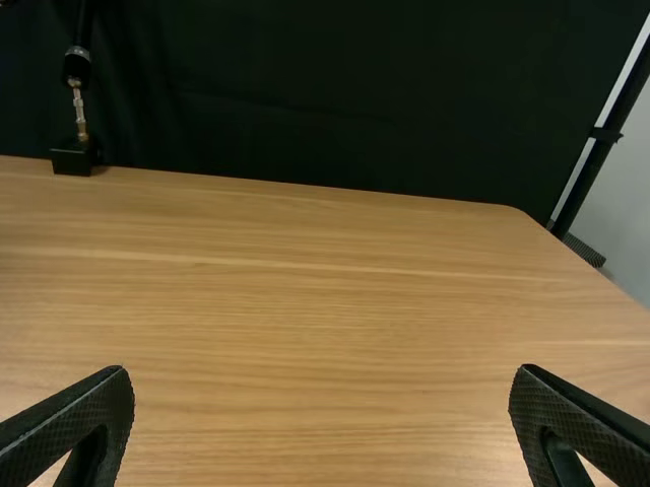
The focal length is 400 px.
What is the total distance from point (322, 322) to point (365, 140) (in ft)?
1.394

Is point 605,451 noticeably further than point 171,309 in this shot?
No

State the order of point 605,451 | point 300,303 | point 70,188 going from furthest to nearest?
point 70,188 > point 300,303 > point 605,451

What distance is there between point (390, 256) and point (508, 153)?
40.3 cm

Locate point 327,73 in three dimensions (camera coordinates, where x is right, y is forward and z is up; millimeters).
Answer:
(14, 626, 274)

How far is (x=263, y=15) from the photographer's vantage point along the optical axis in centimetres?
58.0

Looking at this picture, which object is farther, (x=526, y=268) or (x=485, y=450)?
(x=526, y=268)

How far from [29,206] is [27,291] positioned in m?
0.164

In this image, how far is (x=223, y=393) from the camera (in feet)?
0.892

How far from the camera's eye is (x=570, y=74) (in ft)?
2.148

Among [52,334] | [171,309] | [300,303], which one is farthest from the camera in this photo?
[300,303]

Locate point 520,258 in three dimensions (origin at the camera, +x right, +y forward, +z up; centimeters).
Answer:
(26.6, 51.7, -1.7)

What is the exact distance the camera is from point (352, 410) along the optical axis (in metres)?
0.276

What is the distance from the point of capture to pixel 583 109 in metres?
0.685

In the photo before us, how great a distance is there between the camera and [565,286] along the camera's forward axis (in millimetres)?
469

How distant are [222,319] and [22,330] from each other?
14.7 centimetres

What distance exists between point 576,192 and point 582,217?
1107mm

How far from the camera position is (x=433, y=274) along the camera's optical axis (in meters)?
0.448

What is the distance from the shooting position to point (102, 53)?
0.587 meters

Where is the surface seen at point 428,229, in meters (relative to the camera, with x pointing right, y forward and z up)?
(0.151, 0.546, 0.021)

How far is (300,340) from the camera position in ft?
1.073

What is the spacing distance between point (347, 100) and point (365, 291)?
0.379 meters

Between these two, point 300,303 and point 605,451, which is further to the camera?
point 300,303
